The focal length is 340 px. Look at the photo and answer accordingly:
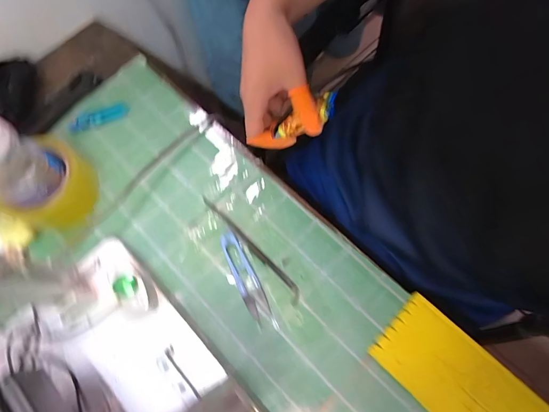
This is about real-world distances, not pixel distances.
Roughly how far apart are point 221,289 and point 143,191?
157mm

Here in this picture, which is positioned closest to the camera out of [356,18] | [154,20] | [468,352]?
[468,352]

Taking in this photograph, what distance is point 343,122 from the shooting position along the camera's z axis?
0.467 m

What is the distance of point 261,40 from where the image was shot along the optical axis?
1.129ft

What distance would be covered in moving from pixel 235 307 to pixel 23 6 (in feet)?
1.745

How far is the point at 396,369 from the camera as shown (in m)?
0.329

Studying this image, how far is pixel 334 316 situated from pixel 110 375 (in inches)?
9.29

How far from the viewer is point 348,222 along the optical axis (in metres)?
0.447

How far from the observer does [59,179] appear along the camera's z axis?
37.9 cm

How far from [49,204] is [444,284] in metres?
0.457

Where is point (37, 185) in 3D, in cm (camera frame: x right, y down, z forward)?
(-25.3, -2.1, 36.2)

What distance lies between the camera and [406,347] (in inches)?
13.20

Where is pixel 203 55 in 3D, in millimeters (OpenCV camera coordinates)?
(-139, -297, 667)

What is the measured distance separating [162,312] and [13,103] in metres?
0.350

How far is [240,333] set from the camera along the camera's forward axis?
361mm

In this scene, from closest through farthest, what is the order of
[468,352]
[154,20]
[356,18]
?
[468,352]
[356,18]
[154,20]

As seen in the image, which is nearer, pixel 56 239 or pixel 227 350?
pixel 227 350

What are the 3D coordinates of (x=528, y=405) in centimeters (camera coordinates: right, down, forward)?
(23.6, 18.5, 31.4)

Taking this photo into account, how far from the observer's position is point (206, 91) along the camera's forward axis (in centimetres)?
73.8

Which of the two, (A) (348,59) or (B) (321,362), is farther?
(A) (348,59)

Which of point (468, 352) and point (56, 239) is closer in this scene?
point (468, 352)

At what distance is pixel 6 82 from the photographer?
0.458 m

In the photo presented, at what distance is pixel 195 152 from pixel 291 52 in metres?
0.175
